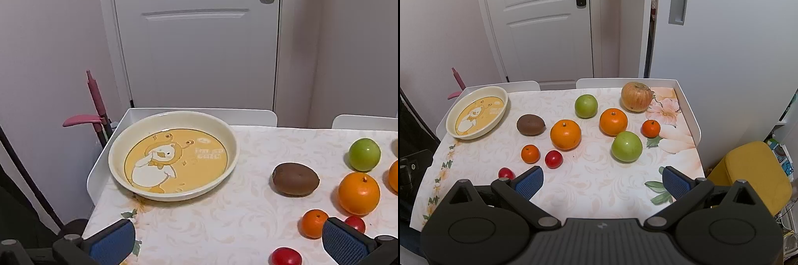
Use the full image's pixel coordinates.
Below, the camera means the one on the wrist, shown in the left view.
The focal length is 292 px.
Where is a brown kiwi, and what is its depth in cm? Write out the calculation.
Location: (295, 179)
Opposite edges: (271, 175), (317, 186)
Size in the image = sqrt((317 - 271)^2 + (186 - 175)^2) = 47 px
Real size ≈ 6.6 cm
Depth = focal length * real size / size in the image = 292 * 6.6 / 47 = 41.0 cm
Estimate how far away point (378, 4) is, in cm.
60.0
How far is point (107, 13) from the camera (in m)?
1.17
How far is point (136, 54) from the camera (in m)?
1.32
